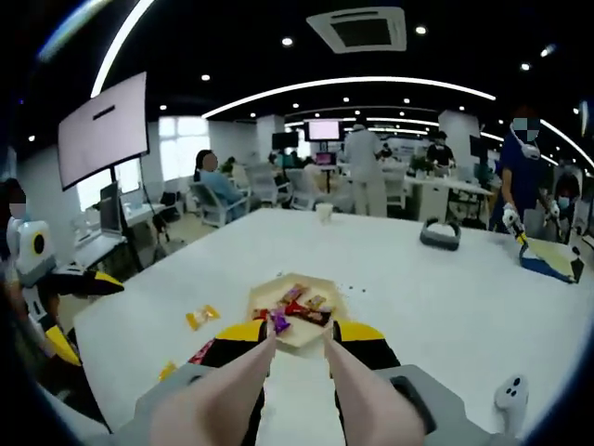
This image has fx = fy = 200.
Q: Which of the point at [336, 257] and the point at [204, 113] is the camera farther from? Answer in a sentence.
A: It would be the point at [204, 113].
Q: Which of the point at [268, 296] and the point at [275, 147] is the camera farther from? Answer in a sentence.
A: It would be the point at [275, 147].
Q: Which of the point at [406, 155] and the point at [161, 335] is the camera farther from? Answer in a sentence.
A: It would be the point at [406, 155].
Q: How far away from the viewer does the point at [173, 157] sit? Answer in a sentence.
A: It's about 4.07 metres away.
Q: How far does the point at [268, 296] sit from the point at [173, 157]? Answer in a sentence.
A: It's about 5.26 metres.
